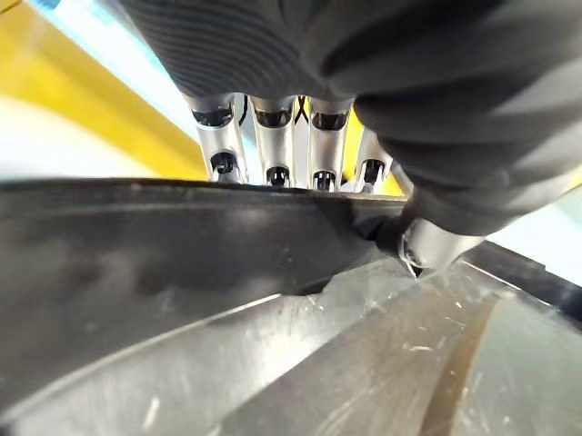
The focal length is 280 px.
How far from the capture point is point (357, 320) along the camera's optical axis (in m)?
0.116

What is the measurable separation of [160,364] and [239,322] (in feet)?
0.083

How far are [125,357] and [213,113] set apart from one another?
9.8cm

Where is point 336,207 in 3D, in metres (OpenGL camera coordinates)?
(0.015, 0.010, -0.108)

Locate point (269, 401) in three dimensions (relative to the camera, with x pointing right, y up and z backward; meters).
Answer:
(-0.008, -0.047, -0.081)

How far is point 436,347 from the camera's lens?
12.5 cm

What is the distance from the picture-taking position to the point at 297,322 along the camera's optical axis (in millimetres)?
104

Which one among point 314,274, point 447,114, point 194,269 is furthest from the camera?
point 314,274

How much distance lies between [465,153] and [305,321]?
7.5 centimetres

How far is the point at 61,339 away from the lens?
66mm

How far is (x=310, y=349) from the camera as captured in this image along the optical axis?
9.9cm

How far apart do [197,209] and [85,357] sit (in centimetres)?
4.6

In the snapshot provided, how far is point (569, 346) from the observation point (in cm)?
16.7

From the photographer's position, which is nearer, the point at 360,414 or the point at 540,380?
the point at 360,414

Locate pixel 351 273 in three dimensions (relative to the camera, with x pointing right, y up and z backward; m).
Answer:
(0.026, -0.019, -0.134)

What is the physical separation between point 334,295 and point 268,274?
35mm

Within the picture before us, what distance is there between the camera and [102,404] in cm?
6.8

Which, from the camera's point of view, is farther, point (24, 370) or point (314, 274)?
point (314, 274)

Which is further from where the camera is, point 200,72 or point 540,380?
point 540,380

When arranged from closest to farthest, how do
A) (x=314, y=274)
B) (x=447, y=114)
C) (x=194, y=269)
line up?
(x=447, y=114) → (x=194, y=269) → (x=314, y=274)

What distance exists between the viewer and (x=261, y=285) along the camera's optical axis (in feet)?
0.328

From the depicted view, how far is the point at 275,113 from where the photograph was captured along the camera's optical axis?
0.456ft
